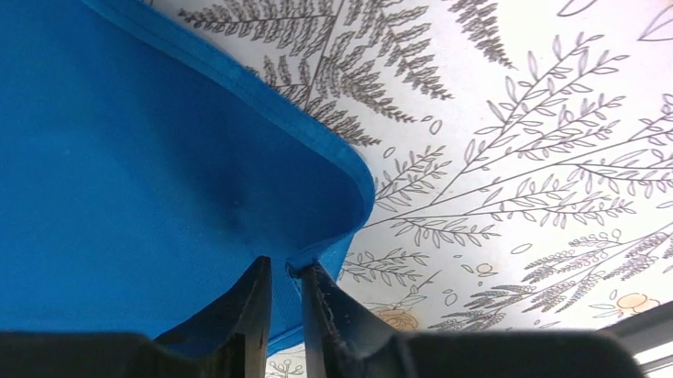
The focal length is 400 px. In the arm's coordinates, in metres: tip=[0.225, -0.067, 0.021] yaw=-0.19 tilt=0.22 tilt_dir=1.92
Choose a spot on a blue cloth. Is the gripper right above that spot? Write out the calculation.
Blue cloth: at (113, 168)
Spot straight below the gripper: (291, 233)
Gap right in the picture ≈ -0.068 m
Gap up in the picture ≈ 0.029 m
Picture right, in the arm's axes = (cos(yaw), sin(yaw)) = (cos(-0.19), sin(-0.19)) = (0.982, -0.189)
Picture up, in the arm's axes = (-sin(yaw), cos(yaw)) = (0.189, 0.982)
Move = gap right × picture right + gap up × picture up = -0.068 × (0.982, -0.189) + 0.029 × (0.189, 0.982) = (-0.061, 0.041) m
Target = tip + move = (0.225, -0.067) + (-0.061, 0.041) = (0.164, -0.026) m
Length of the move = √((-0.061)² + 0.041²) = 0.073 m
Lined up (within 0.02 m)? 0.073 ≥ 0.02, so no
